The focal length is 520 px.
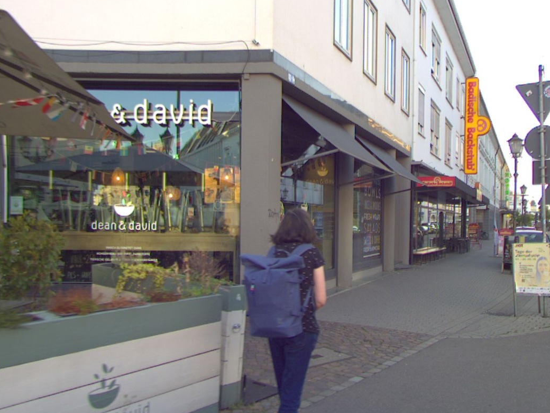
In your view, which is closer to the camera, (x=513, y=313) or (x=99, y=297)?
(x=99, y=297)

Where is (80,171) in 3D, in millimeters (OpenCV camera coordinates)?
(-5163, -900, 14230)

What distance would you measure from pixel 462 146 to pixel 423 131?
1213 centimetres

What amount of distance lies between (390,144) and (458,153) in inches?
643

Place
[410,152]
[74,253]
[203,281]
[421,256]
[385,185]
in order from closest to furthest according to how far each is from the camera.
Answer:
1. [203,281]
2. [74,253]
3. [385,185]
4. [410,152]
5. [421,256]

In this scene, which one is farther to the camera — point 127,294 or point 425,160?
point 425,160

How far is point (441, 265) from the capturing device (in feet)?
60.2

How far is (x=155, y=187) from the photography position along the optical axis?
52.1 feet

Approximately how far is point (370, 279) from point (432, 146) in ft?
39.0

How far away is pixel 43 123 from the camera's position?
263 inches

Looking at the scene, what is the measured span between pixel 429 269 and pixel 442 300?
6864 millimetres

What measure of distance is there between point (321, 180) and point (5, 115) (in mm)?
7755

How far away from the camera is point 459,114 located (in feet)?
100

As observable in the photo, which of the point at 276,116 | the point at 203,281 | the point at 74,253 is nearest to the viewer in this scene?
the point at 203,281

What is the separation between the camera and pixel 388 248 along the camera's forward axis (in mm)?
16707

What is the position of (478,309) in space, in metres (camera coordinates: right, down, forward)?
(3.76, 1.82, 9.47)

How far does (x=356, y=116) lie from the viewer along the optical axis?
501 inches

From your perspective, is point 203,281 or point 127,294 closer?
point 203,281

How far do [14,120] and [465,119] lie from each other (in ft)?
103

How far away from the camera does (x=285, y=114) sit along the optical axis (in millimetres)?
10787

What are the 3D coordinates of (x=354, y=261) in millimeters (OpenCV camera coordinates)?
(2147, 1416, 13932)

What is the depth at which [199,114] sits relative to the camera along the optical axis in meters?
8.91

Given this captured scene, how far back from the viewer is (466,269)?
17347mm
